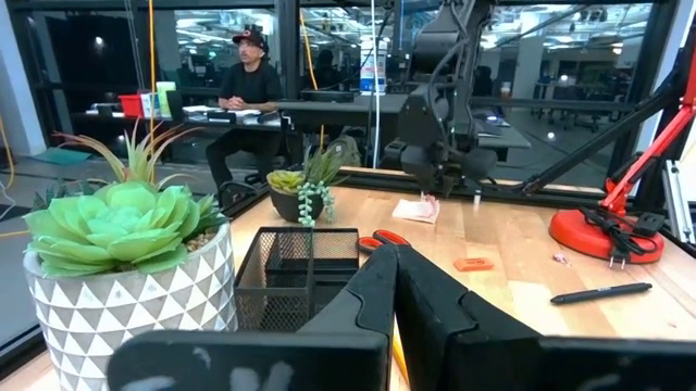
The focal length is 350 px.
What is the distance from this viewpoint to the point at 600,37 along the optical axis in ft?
9.67

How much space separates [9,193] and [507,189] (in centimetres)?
390.2

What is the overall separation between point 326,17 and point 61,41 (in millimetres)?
2718

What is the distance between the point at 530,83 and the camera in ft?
10.40

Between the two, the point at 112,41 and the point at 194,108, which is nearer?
the point at 194,108

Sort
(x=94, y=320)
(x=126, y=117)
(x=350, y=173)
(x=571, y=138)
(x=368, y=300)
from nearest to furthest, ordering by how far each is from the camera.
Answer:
(x=368, y=300) < (x=94, y=320) < (x=350, y=173) < (x=126, y=117) < (x=571, y=138)

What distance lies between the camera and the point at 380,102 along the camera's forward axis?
108.8cm

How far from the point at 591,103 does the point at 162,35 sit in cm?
410.4

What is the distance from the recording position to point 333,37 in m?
3.25

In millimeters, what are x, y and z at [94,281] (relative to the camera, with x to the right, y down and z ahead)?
(-156, 50, 211)

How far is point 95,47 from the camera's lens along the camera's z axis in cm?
348.8

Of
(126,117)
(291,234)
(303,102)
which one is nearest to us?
(291,234)

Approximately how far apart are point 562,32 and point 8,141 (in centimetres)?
537.5

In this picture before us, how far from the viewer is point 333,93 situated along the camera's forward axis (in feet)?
3.87

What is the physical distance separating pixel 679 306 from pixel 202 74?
12.771ft

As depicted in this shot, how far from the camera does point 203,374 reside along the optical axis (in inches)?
1.43

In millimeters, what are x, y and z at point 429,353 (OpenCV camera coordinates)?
(15, 30, 68)

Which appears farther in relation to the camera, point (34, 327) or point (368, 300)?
point (34, 327)

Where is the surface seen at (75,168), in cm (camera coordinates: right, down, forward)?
(-286.8, -31.6, 362.3)

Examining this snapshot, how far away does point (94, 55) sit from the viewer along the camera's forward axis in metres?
3.51

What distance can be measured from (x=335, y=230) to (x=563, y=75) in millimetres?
3445

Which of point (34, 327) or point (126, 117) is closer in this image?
point (34, 327)

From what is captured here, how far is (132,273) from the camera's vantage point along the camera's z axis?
216mm
